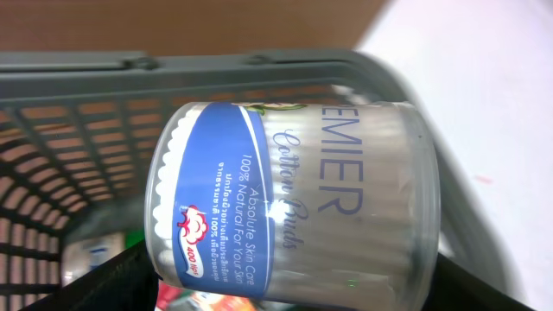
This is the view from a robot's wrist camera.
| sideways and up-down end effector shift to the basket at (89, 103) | Left: 6.2 inches / up: 0.4 inches |
